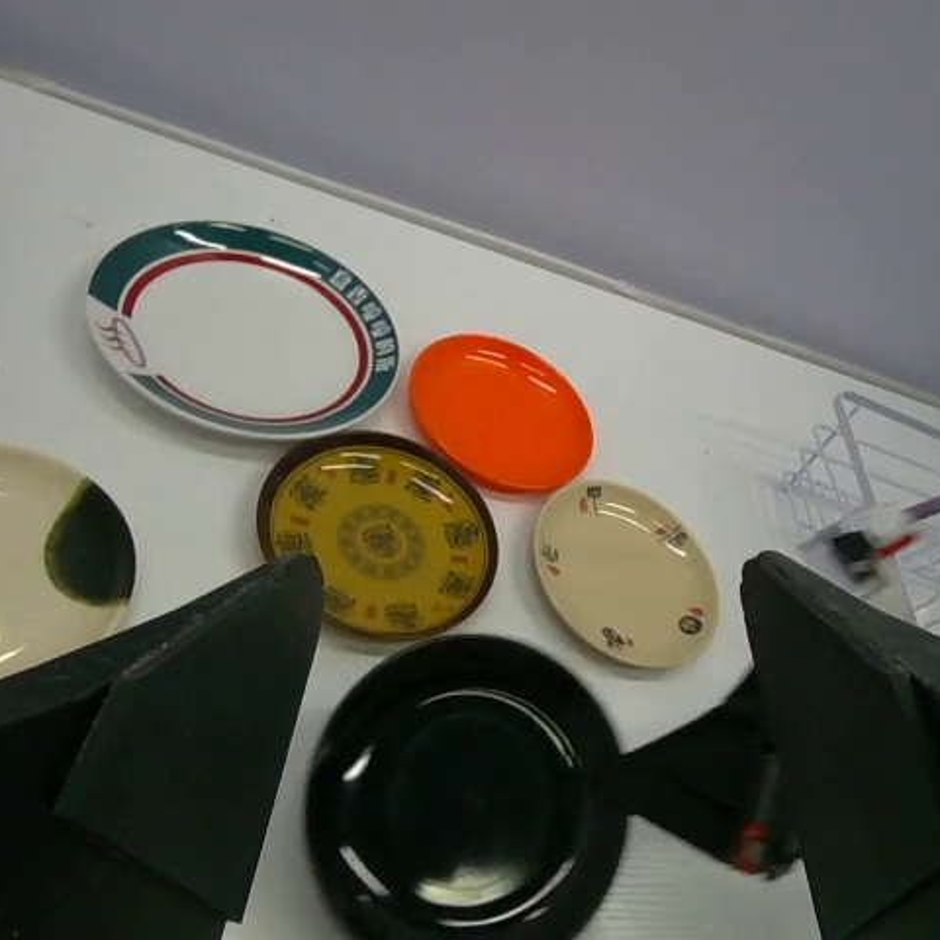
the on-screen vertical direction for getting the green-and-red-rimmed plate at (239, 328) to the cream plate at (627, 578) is down
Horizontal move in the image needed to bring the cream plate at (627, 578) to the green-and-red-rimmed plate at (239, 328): left.
